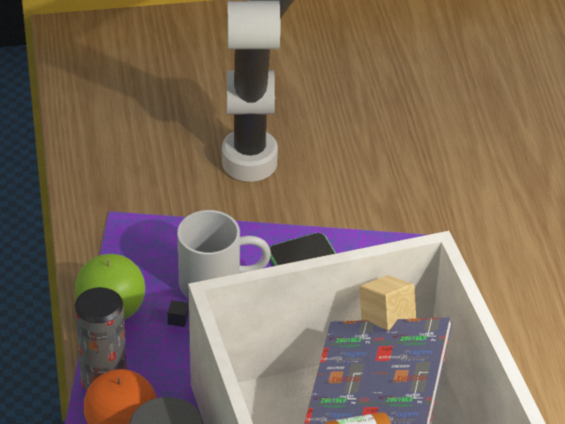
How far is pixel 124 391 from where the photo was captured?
2.122 metres

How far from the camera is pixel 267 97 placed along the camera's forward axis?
7.807ft

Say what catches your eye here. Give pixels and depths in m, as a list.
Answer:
- mug (213,248): 2.347 m
- can (100,333): 2.130 m

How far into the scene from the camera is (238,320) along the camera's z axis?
2.151m

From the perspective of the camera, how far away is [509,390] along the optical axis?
6.648 ft

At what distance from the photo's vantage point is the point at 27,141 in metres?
3.814

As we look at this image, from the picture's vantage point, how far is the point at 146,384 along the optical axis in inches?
84.34

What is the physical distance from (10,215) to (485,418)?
172.4 cm

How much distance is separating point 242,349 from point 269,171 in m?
0.347

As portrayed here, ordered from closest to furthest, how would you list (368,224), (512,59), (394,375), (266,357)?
(394,375) → (266,357) → (368,224) → (512,59)

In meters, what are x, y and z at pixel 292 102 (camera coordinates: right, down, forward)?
(0.013, -0.146, 2.578)

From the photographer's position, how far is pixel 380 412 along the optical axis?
2.005 m

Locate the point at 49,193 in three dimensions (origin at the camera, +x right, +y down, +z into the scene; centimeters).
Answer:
(-29.2, -2.3, 244.6)

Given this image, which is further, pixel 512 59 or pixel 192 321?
pixel 512 59

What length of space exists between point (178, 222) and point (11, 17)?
5.431ft

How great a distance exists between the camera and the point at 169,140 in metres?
2.521

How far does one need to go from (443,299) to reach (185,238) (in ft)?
1.071
